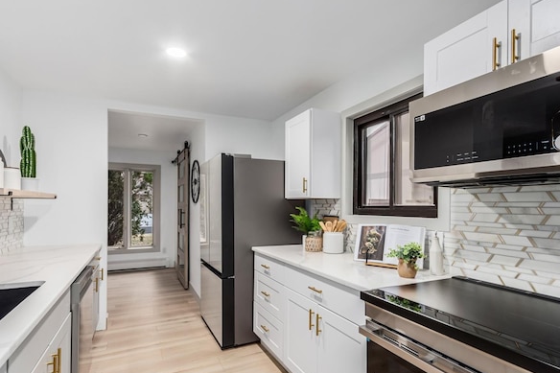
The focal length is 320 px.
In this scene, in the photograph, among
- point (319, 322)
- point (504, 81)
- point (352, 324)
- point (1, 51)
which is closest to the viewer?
point (504, 81)

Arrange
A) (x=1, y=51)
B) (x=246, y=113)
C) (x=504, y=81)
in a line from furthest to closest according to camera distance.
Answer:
(x=246, y=113) → (x=1, y=51) → (x=504, y=81)

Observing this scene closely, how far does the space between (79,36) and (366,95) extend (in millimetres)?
2089

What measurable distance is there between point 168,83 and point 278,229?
1.70m

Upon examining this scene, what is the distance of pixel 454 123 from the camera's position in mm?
1402

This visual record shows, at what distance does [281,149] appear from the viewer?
3989 millimetres

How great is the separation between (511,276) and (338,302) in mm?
831

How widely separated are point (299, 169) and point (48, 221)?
249 centimetres

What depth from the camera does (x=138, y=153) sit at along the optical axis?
647 cm

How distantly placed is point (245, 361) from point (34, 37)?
283 centimetres

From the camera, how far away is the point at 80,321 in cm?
202

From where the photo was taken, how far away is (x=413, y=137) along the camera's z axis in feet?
5.23

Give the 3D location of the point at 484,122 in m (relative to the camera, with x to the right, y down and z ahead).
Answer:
(0.81, -0.25, 1.28)

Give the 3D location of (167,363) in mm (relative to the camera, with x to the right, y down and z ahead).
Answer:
(-928, 1460, 2585)

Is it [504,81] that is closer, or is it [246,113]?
[504,81]

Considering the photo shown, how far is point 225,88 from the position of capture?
308 centimetres

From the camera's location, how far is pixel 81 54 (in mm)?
2346

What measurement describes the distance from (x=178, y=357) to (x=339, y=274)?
180cm

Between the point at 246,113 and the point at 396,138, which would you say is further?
the point at 246,113

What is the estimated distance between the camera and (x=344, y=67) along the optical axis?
103 inches

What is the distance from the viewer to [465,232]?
5.78 feet

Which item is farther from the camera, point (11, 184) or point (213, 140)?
point (213, 140)

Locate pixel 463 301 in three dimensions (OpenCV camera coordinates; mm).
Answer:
(753, 473, 1310)
